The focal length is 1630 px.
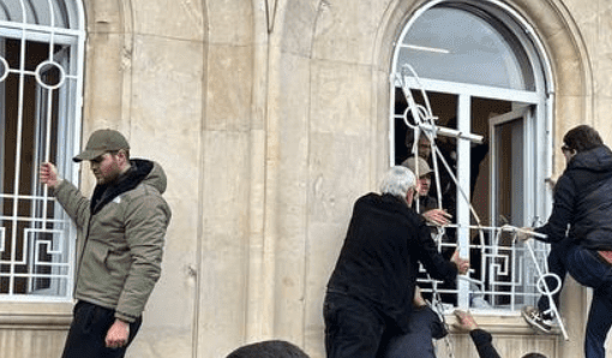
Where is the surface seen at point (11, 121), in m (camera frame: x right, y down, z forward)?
(-1.73, -0.34, 9.68)

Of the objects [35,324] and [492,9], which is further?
[492,9]

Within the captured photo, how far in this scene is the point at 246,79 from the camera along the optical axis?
1003cm

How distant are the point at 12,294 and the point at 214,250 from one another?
1217 mm

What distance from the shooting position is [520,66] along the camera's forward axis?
11507 millimetres

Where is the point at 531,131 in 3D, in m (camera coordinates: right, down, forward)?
(1.60, -0.34, 11.52)

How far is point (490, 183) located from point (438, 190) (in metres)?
0.53

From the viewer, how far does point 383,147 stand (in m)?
10.6

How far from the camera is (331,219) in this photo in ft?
33.9

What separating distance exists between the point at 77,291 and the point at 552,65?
409 centimetres

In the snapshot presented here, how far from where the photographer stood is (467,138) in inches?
433

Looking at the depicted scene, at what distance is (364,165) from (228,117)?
1.03 metres

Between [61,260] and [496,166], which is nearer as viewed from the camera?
[61,260]

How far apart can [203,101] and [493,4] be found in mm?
2446

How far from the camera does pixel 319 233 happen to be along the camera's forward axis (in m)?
10.3

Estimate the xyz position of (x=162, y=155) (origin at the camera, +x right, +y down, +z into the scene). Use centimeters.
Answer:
(-86, -14, 981)

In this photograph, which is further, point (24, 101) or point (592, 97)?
point (592, 97)

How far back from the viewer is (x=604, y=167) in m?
10.4

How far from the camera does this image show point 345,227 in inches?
407

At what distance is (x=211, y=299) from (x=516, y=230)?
91.0 inches

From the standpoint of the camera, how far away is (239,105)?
394 inches
